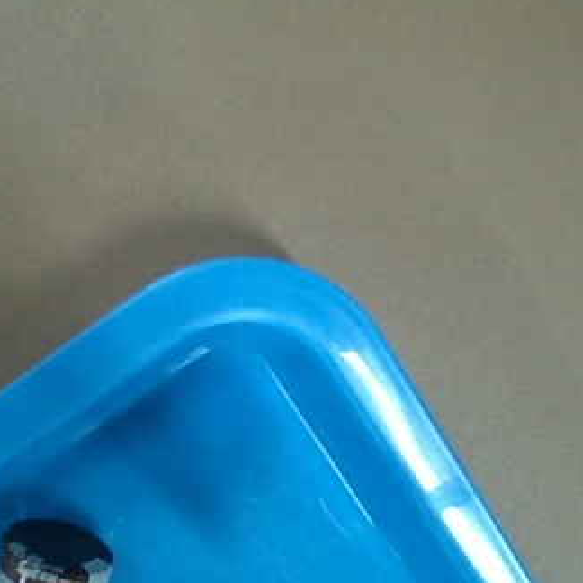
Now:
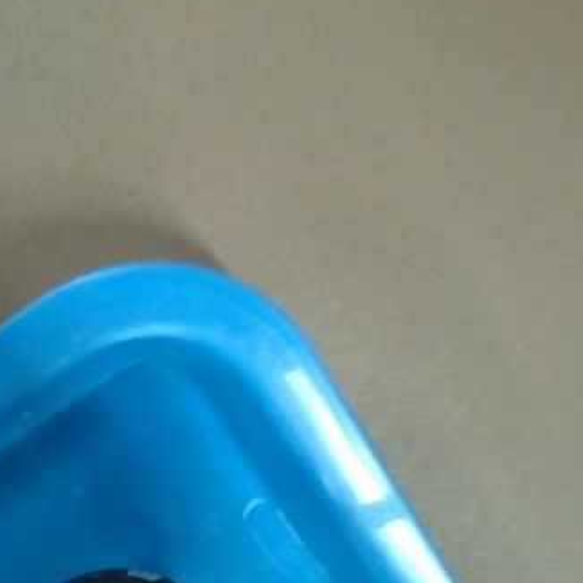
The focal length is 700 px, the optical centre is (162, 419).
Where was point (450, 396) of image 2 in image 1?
[501, 375]
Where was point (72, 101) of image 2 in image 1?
[160, 118]
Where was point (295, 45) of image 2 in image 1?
[358, 62]
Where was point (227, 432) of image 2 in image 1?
[297, 409]
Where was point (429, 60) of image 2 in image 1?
[480, 70]
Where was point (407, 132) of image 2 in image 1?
[460, 136]
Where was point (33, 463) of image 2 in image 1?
[123, 438]
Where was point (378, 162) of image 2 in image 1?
[434, 164]
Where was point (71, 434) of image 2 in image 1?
[157, 412]
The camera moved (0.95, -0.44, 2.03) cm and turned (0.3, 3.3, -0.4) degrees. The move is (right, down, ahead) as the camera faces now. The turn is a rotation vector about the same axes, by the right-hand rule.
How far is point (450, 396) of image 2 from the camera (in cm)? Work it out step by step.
Match in image 1: (501, 375)
Lens distortion: small
Corrected for the turn = (501, 375) rotated by (-0.3, -3.3, 0.4) degrees = (453, 382)
Disparity in y = 382 - 396 = -14 px
Pixels from centre = 382 - 419 = -37 px
Depth = (focal length * move down - pixels from centre * move ahead) / disparity = (700 * (-0.44) - (-37) * 2.03) / (-14) = (-308 - (-75.11)) / (-14) = -232.89 / (-14) = 16.6 cm
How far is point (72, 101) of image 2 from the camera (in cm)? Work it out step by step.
Match in image 1: (160, 118)
Lens distortion: small
Corrected for the turn = (160, 118) rotated by (-0.3, -3.3, 0.4) degrees = (122, 122)
Disparity in x = 122 - 72 = 50 px
Pixels from centre = 122 - 162 = -40 px
Depth = (focal length * move right - pixels from centre * move ahead) / disparity = (700 * 0.95 - (-40) * 2.03) / 50 = (665 - (-81.2)) / 50 = 746.2 / 50 = 14.9 cm
